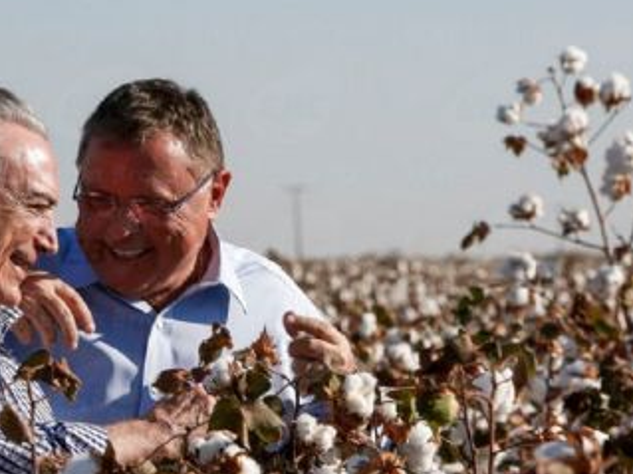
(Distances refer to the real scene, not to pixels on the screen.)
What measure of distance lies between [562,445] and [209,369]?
1.05 metres

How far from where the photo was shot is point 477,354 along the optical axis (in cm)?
228

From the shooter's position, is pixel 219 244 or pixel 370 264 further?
pixel 370 264

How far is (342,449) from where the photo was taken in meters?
2.49

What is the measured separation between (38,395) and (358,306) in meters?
6.30

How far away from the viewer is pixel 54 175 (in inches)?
121

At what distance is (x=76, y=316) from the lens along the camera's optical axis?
3.21 meters

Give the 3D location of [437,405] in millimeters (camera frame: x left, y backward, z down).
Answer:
(-163, -2334, 228)

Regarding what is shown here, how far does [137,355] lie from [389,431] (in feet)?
3.96

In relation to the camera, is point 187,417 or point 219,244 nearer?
point 187,417

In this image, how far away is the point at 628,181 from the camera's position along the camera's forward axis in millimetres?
5525

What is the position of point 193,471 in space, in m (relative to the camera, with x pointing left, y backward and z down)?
(0.16, -2.28, 0.31)

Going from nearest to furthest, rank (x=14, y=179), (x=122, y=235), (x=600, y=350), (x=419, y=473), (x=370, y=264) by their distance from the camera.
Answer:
1. (x=419, y=473)
2. (x=14, y=179)
3. (x=122, y=235)
4. (x=600, y=350)
5. (x=370, y=264)

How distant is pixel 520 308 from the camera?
617cm

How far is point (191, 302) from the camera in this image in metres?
3.68

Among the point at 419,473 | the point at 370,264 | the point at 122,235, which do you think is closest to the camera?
the point at 419,473

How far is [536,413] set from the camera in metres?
4.58

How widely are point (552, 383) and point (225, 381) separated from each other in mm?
2041

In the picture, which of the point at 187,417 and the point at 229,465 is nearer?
the point at 229,465

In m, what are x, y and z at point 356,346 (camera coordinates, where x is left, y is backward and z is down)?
(-0.12, -5.07, 0.32)

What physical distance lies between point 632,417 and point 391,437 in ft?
5.84

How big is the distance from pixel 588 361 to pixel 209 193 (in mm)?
1504

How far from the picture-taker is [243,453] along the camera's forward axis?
211 cm
